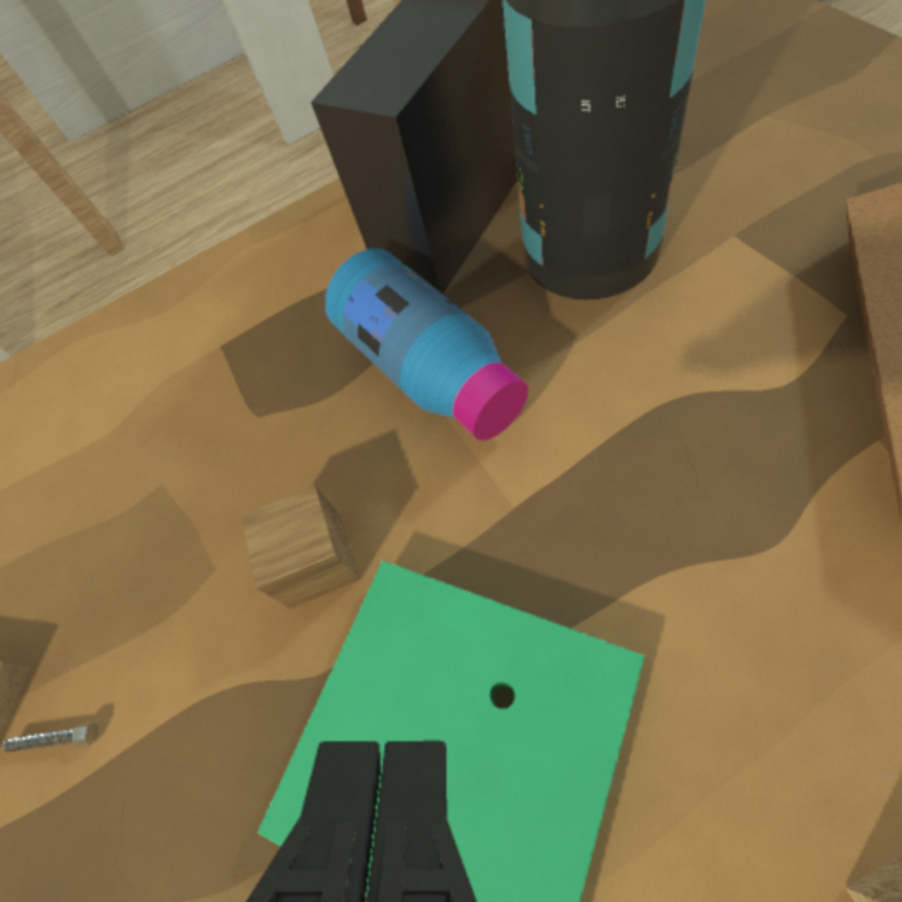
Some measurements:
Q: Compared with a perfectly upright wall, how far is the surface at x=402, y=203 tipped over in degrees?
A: 0°
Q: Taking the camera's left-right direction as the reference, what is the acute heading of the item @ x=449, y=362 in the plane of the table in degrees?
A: 50°
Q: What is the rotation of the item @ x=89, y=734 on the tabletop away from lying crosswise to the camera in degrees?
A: 7°
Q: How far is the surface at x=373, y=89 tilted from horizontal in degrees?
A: 0°
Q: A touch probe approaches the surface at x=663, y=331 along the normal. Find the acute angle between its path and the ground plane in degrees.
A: 90°
